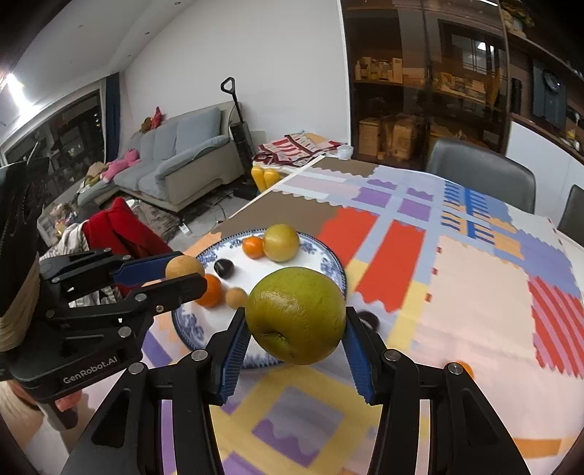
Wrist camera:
For a two-finger grasp, how wide is the large green pear?
Answer: ~1.8 inches
